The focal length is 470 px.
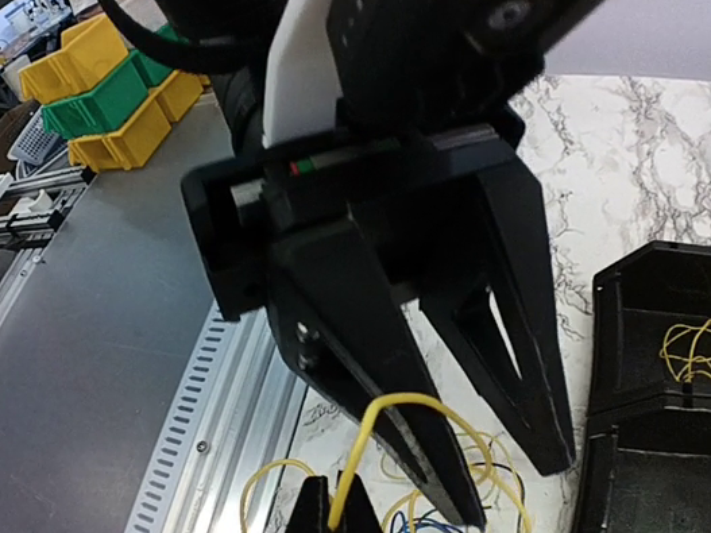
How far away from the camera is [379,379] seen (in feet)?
0.33

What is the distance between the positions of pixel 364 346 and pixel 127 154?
2.251 ft

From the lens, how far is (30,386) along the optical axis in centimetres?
45.2

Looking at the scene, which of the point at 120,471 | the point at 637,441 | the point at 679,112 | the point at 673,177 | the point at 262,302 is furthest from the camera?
the point at 679,112

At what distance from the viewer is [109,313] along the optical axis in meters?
0.49

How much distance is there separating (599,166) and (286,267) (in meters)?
0.47

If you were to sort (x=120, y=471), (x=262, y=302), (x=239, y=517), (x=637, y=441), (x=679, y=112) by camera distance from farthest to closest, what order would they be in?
1. (x=679, y=112)
2. (x=120, y=471)
3. (x=239, y=517)
4. (x=637, y=441)
5. (x=262, y=302)

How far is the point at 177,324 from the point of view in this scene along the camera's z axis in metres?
0.46

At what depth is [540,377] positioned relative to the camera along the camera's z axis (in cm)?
11.3

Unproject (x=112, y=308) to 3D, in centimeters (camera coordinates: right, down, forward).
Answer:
(-28.6, 5.1, 49.8)

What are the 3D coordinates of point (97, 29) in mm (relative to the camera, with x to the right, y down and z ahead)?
(-366, -342, 536)

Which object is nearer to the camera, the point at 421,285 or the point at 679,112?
the point at 421,285

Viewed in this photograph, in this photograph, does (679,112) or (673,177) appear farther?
(679,112)

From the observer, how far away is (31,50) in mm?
2527

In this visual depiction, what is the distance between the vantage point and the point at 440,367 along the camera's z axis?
36.3cm

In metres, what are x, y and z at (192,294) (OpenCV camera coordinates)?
(-0.175, 0.031, 0.480)

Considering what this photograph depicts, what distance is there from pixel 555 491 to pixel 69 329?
540mm

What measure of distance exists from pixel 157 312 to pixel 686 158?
0.62 metres

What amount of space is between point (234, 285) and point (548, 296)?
0.09 m

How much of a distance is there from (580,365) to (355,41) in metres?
0.34

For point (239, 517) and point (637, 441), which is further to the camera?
point (239, 517)

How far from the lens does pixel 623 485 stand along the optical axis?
265 mm

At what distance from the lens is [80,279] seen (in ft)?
1.79
